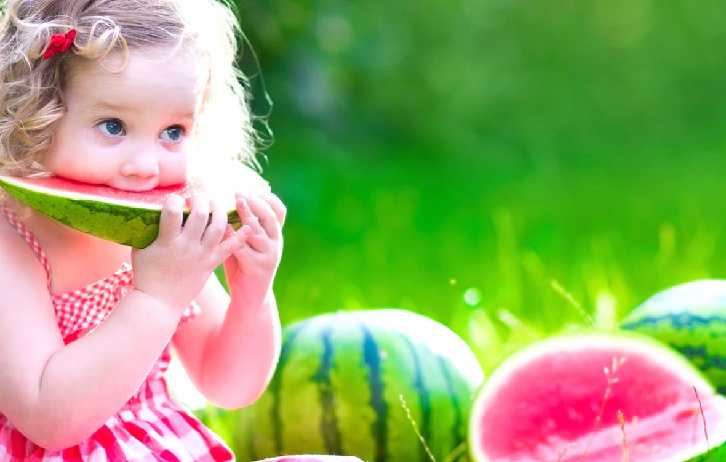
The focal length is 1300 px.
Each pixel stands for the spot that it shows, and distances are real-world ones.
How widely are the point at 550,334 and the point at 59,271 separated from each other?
1662mm

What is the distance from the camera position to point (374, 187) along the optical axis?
826 centimetres

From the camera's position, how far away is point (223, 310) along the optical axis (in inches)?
110

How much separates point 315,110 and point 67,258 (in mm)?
4449

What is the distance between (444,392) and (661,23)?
1045 cm

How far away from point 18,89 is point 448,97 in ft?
25.7

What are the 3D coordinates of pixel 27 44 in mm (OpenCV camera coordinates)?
(-642, -358, 2490)

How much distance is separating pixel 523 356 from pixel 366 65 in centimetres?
461

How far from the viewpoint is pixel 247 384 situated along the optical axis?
2724mm

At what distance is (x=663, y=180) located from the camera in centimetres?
856

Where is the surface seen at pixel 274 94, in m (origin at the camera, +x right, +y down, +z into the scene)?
(-0.46, -0.71, 6.78)

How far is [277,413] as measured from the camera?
305 cm

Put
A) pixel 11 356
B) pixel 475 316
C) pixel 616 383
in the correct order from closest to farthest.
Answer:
1. pixel 11 356
2. pixel 616 383
3. pixel 475 316

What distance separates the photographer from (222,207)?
244 centimetres

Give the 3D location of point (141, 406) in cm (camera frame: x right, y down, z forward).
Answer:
(-45, 36, 263)

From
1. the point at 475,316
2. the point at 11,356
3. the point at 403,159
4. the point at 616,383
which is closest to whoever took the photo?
the point at 11,356

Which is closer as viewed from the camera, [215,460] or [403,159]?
[215,460]

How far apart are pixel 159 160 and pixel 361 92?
265 inches

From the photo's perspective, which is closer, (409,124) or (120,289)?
(120,289)

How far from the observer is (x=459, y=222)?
6.84m

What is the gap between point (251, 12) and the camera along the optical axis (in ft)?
20.4

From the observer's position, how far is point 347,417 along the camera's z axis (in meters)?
2.98
